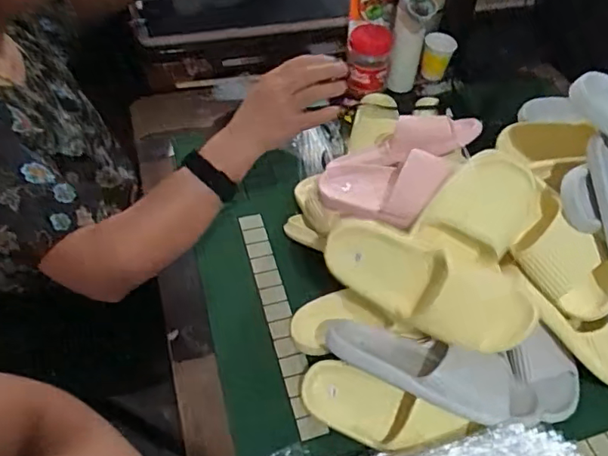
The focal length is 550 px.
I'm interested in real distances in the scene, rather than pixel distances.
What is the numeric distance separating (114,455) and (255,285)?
0.450 meters

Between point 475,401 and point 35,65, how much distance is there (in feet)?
2.547

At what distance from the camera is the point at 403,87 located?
1.145m

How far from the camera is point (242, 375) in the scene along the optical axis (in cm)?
75.7

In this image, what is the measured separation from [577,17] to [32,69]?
111.0cm

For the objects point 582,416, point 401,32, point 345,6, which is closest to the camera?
point 582,416

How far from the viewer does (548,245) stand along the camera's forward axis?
2.249 ft

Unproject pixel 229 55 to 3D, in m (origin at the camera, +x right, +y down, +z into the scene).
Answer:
(-0.149, -0.349, 1.116)

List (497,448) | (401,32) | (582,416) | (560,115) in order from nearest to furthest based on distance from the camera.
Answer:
(497,448)
(582,416)
(560,115)
(401,32)

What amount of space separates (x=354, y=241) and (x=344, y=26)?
64.2 cm

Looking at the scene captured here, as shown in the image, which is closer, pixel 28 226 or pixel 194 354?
pixel 28 226

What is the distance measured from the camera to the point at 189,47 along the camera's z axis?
1093mm

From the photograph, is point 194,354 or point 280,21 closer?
point 194,354

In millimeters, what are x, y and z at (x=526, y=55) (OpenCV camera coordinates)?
(535, -414, 1286)

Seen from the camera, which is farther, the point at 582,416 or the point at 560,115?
the point at 560,115

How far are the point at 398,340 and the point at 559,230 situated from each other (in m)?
0.251

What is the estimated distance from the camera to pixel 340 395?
711 millimetres

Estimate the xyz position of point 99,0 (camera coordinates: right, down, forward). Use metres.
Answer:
(-0.389, -0.434, 1.064)

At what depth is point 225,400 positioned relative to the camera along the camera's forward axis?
74.1cm

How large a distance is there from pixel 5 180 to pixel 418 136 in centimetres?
55.6

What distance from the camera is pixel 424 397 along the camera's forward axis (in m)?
0.640

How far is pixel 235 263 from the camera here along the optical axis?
0.867 m

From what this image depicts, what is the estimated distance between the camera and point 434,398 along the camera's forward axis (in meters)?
0.634
